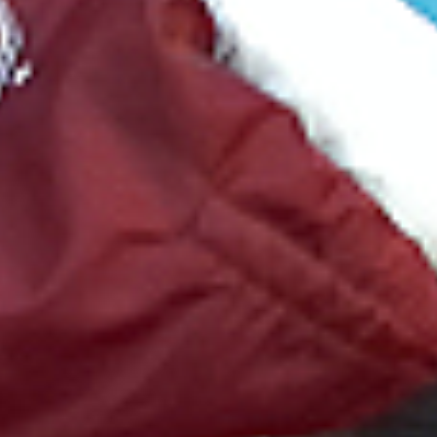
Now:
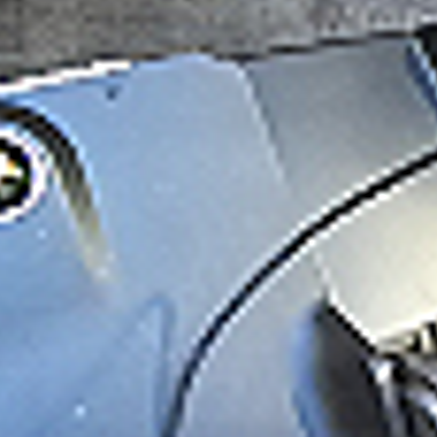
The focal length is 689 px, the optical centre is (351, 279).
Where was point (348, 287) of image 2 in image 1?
out of view
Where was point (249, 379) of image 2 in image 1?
out of view
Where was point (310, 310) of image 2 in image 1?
out of view
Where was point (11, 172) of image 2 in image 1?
out of view
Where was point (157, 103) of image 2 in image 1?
out of view
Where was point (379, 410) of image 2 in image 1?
out of view
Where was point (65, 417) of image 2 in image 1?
out of view
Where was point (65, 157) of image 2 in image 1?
out of view
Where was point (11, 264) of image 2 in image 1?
out of view
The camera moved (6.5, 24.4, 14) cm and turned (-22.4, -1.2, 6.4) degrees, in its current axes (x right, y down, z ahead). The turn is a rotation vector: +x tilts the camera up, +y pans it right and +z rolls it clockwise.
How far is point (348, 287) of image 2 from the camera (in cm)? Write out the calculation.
In image 1: out of view, so can't triangulate
Depth by eye ≈ 51.2 cm
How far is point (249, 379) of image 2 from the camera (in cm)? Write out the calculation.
In image 1: out of view, so can't triangulate
Depth by eye ≈ 43.9 cm
